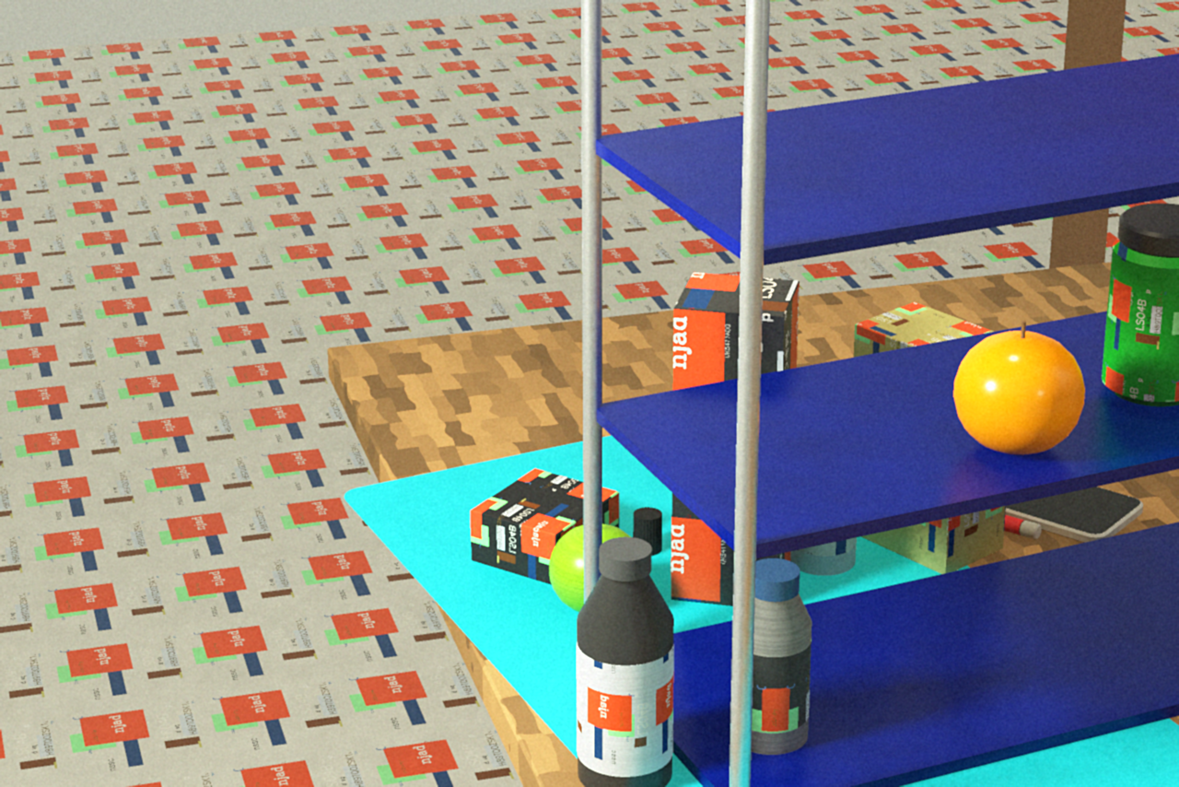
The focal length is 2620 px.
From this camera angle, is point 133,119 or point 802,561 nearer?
point 802,561

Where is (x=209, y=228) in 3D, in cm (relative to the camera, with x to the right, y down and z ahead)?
(-71.1, -31.0, 491.2)

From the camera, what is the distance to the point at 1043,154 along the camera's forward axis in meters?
1.505

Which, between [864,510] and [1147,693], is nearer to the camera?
[864,510]

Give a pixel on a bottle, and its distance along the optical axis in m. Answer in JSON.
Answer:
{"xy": [624, 674], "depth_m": 1.500}

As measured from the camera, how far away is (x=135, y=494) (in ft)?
12.723

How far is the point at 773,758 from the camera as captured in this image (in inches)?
61.30

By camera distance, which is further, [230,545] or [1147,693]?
[230,545]

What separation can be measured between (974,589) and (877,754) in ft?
0.734

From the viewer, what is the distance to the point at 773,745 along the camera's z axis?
5.113 ft

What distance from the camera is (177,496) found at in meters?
3.872

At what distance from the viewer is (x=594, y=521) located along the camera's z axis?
163.2 centimetres

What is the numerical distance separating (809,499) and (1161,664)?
0.312 m

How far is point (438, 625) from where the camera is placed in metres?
3.511

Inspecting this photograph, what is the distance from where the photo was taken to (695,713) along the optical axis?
160.5 cm

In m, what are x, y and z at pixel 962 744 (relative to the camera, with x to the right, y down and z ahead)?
(0.223, 0.210, 1.571)

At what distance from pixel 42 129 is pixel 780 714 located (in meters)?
4.165

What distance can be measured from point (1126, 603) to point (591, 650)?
421 millimetres
